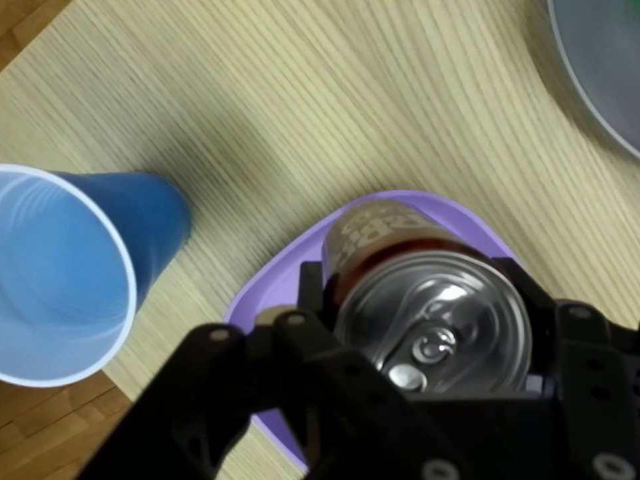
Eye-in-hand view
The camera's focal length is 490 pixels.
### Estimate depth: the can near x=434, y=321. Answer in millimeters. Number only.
138

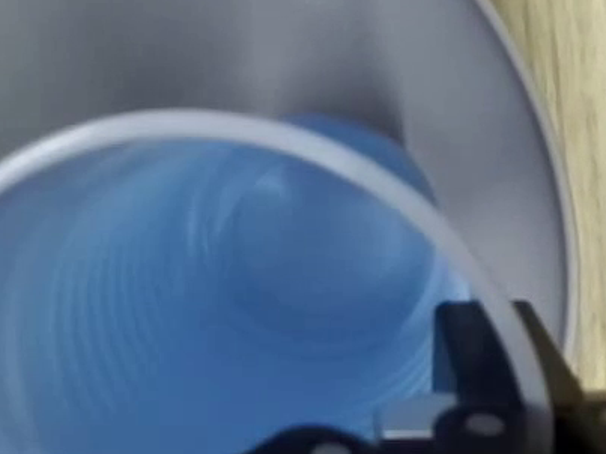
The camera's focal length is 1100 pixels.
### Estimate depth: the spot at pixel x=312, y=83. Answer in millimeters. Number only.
268

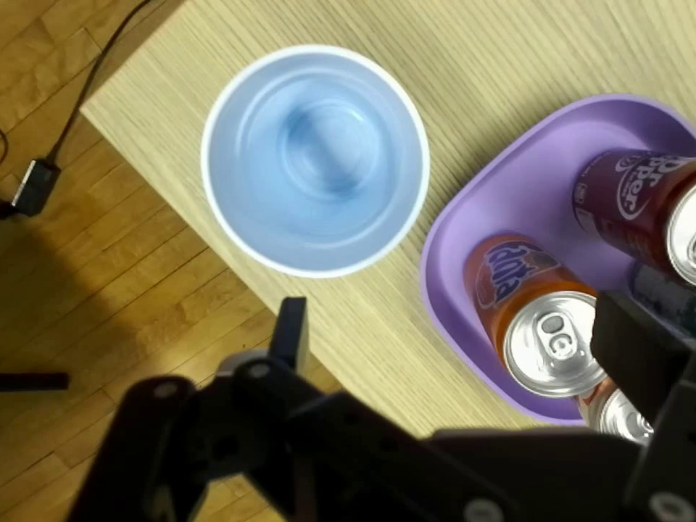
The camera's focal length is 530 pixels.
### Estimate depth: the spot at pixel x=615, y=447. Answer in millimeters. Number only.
89

